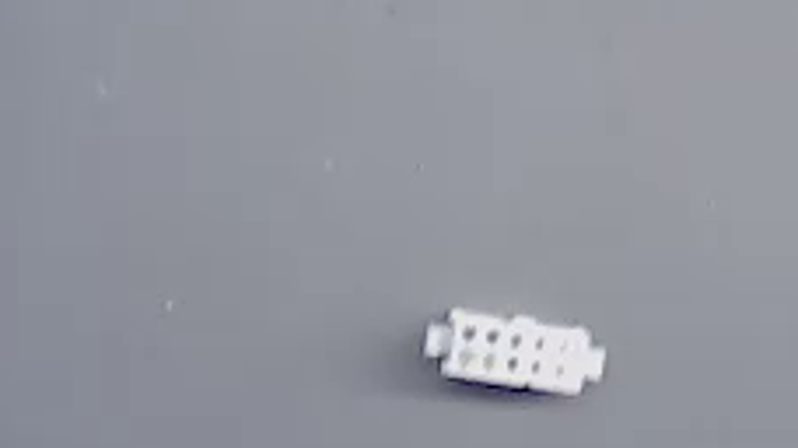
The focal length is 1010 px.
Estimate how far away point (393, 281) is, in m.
0.184
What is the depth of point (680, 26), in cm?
19.6
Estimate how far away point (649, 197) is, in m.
0.189
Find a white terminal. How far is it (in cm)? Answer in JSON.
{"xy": [523, 355], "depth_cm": 16.2}
